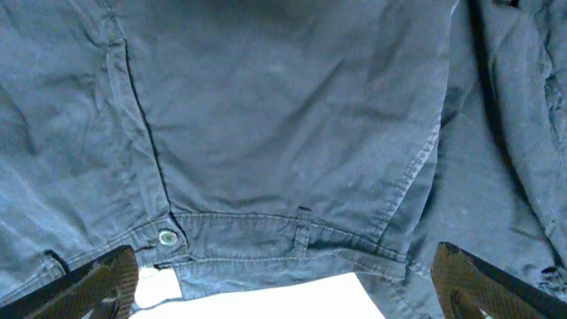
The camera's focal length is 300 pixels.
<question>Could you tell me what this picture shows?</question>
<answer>It shows a close-up of a dark blue-grey garment with stitched seams and a round button, lying on a pale surface between two dark gripper fingers.</answer>
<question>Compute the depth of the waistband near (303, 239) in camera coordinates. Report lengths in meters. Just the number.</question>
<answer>0.245</answer>
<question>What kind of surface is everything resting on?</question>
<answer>A plain white surface</answer>
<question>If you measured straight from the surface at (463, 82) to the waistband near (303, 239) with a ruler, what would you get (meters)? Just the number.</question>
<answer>0.177</answer>
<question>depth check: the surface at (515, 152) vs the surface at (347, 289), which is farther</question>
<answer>surface at (347, 289)</answer>
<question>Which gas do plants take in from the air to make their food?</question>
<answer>Plants take in carbon dioxide.</answer>
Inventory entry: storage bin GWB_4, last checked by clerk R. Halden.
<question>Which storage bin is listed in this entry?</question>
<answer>The storage bin listed is GWB_4.</answer>
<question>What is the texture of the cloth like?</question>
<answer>The cloth is wrinkled, with puckered, faded-looking seams.</answer>
